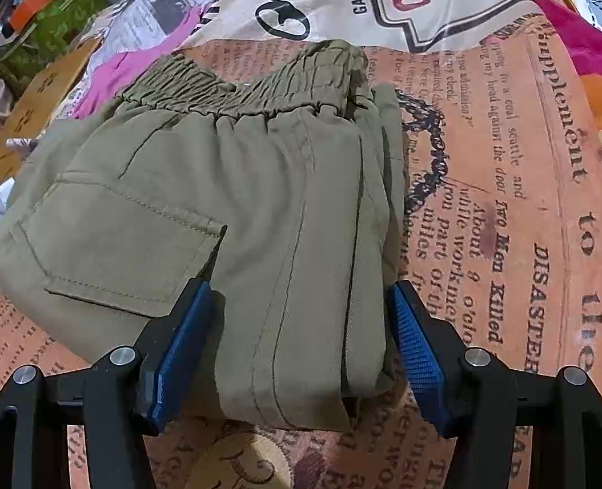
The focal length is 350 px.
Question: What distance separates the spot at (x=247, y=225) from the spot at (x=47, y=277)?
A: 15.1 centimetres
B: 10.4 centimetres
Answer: B

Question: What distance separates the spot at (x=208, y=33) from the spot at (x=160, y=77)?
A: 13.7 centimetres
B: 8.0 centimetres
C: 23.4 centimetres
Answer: A

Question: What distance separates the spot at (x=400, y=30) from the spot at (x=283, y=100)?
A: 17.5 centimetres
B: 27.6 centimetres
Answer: A

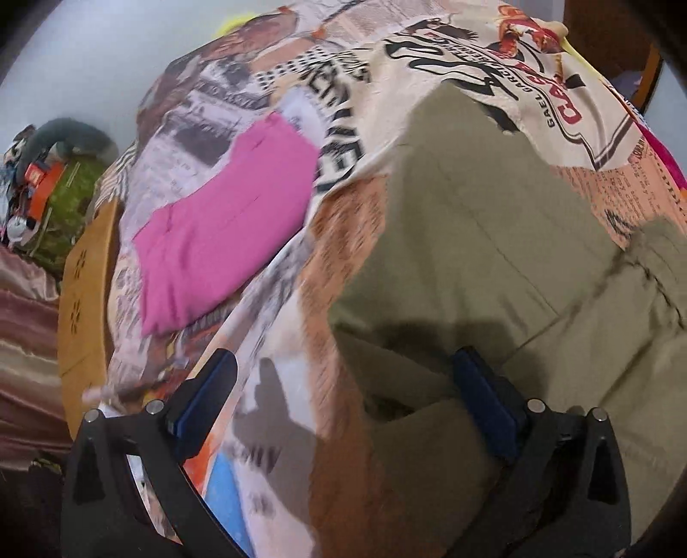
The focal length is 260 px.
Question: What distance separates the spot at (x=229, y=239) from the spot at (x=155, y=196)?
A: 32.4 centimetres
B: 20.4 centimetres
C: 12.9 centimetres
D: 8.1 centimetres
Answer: B

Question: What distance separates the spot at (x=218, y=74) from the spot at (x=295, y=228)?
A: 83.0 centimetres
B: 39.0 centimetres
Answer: B

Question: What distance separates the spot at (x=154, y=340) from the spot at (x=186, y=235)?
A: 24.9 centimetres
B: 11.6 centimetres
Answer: B

